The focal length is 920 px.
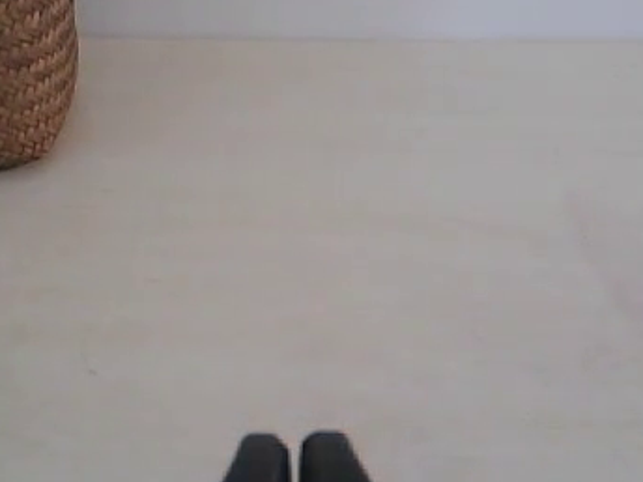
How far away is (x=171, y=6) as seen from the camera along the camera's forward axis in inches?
25.47

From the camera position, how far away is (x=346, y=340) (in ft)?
1.31

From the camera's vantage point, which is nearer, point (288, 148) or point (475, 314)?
point (475, 314)

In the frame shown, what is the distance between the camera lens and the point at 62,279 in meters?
0.44

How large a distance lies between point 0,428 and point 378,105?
319mm

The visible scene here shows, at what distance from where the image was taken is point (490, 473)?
13.39 inches

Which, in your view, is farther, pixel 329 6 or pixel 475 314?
pixel 329 6

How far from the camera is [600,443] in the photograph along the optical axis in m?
0.35

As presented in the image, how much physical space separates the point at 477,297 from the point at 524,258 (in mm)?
40

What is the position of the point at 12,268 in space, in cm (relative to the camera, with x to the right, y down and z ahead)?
(-15.0, 1.3, 44.4)

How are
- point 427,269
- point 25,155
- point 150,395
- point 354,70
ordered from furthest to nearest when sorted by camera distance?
point 354,70
point 25,155
point 427,269
point 150,395

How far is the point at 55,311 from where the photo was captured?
0.42 meters

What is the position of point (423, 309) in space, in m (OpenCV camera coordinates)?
(0.046, 0.031, 0.417)

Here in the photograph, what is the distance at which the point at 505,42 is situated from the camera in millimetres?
661

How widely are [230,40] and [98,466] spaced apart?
0.40 m

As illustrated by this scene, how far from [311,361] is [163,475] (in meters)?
0.08

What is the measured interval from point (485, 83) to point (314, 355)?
28.7 centimetres

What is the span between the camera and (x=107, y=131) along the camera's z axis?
1.824 feet

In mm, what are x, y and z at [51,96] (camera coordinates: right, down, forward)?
(-149, -80, 508)

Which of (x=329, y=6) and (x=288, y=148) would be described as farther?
(x=329, y=6)

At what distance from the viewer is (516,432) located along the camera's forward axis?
35.6 cm

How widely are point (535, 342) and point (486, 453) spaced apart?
0.07 meters

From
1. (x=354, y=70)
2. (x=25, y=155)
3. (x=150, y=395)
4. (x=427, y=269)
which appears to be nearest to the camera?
(x=150, y=395)
